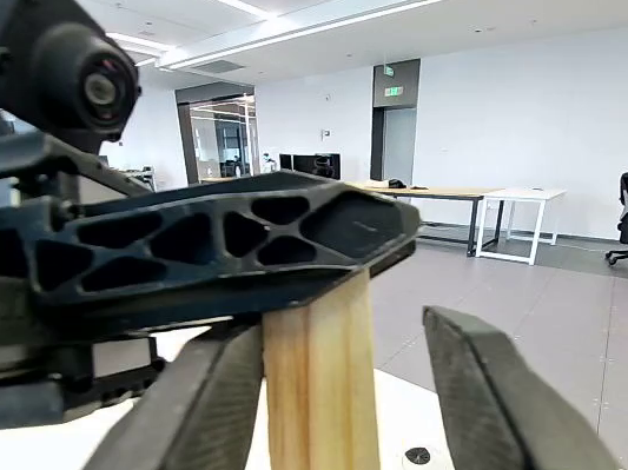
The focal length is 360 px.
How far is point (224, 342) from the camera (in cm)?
7.6
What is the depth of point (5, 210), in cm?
8.8
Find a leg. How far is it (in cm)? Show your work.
Pixel: (318, 343)
Edge pixels: (267, 407), (373, 402)
Size in the image = sqrt((373 - 267)^2 + (407 - 402)^2) = 106 px
Real size: about 2.9 cm
Depth = focal length * real size / size in the image = 360 * 2.9 / 106 = 9.8 cm
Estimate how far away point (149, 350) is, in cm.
12.5
